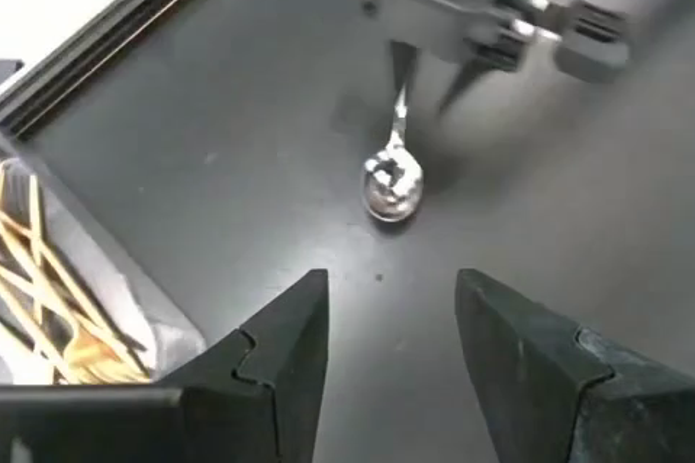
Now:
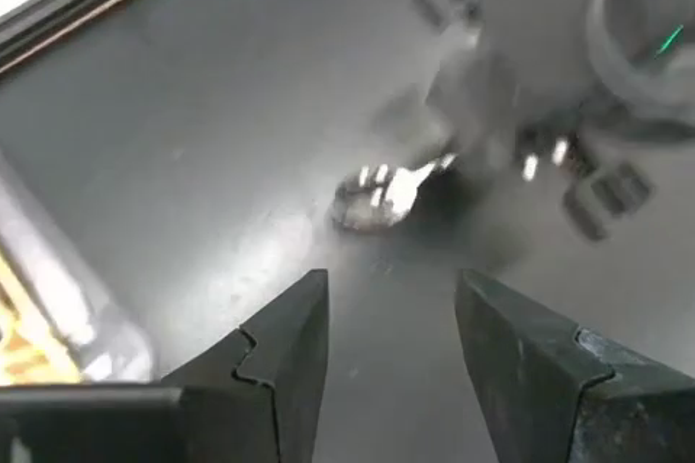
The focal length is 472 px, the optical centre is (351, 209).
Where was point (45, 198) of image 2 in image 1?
[99, 213]
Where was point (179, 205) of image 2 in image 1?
[217, 206]
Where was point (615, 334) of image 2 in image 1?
[671, 288]
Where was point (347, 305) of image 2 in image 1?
[386, 284]
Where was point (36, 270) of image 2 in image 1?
[97, 279]
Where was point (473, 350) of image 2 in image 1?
on the gripper
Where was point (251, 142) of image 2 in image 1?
[278, 140]
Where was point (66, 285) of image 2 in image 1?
[123, 290]
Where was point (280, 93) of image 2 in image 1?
[301, 91]
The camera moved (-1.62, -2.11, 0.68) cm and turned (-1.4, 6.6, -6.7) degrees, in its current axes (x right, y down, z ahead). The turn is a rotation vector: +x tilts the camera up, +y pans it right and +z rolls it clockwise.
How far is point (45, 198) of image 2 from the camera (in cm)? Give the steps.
Match in image 1: (99, 213)
Lens distortion: small
With the camera's turn undone = (99, 213) rotated by (1.4, -6.6, 6.7) degrees = (26, 166)
Disparity in y = 166 - 198 = -32 px
Pixels from centre = 166 - 209 = -43 px
Depth = (focal length * move down - pixels from centre * move ahead) / disparity = (472 * (-2.11) - (-43) * 0.68) / (-32) = (-995.92 - (-29.24)) / (-32) = -966.68 / (-32) = 30.2 cm
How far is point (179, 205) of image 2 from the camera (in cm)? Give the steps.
Match in image 1: (217, 206)
Lens distortion: small
With the camera's turn undone = (217, 206) rotated by (1.4, -6.6, 6.7) degrees = (158, 175)
Disparity in y = 175 - 205 = -30 px
Pixels from centre = 175 - 209 = -34 px
Depth = (focal length * move down - pixels from centre * move ahead) / disparity = (472 * (-2.11) - (-34) * 0.68) / (-30) = (-995.92 - (-23.12)) / (-30) = -972.8 / (-30) = 32.4 cm
